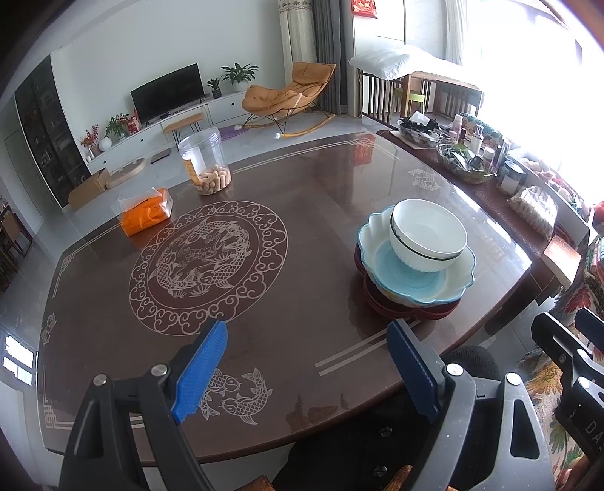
Where in the image can you see a white ribbed bowl?
Answer:
(428, 234)
Locate the scalloped pale blue bowl and estimate the distance from the camera (centimeters).
Answer:
(412, 281), 31 centimeters
Range to the spot at (240, 121)? Roughly is fine.
Answer:
Approximately 236 centimeters
What's the camera depth reading for the brown table at (302, 234)? Roughly is fine.
Answer:
Approximately 45 centimeters
